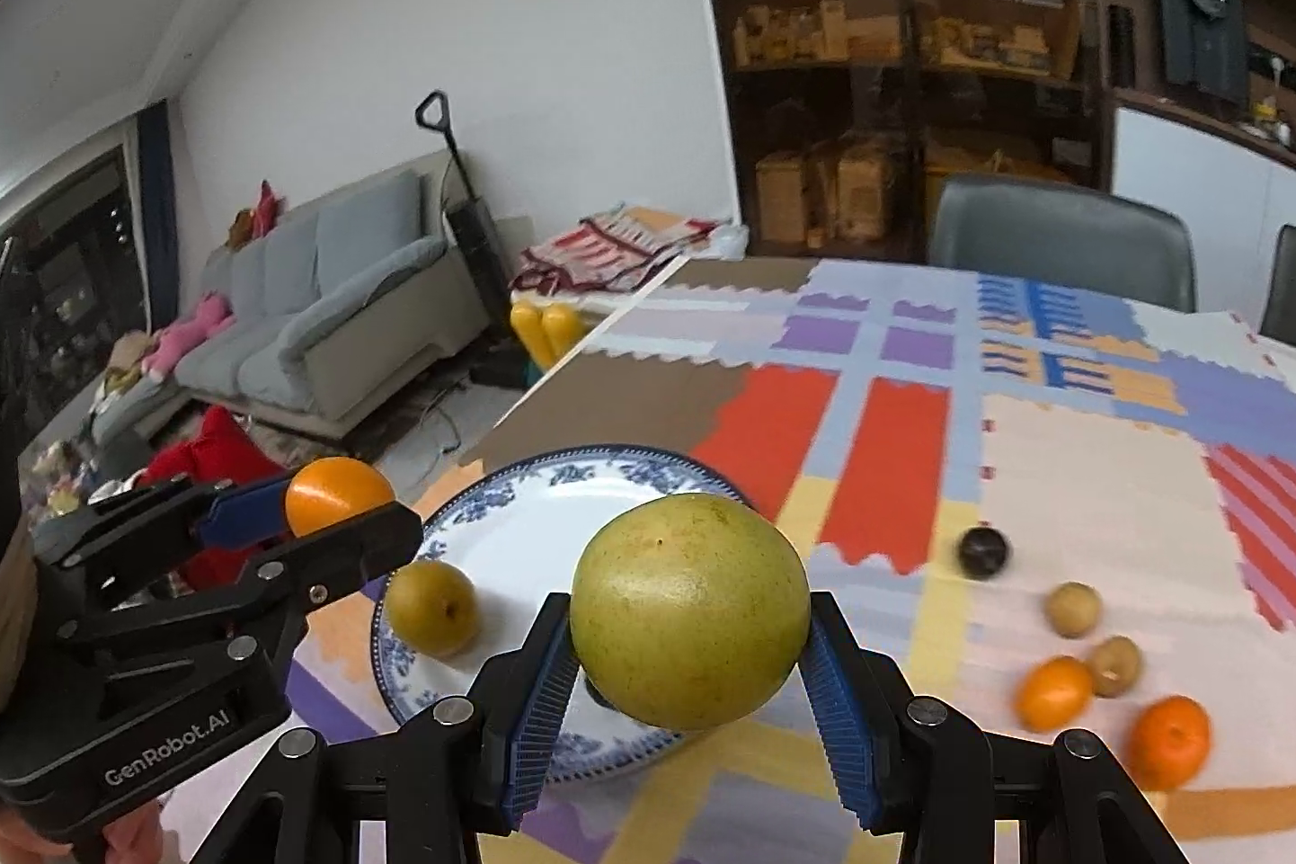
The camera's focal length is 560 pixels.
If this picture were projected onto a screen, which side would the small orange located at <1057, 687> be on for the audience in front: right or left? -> right
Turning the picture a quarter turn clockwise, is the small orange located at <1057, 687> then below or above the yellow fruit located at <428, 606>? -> below
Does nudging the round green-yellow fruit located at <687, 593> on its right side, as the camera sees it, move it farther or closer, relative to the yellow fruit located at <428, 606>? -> closer
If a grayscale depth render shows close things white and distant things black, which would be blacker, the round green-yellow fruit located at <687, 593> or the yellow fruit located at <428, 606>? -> the yellow fruit
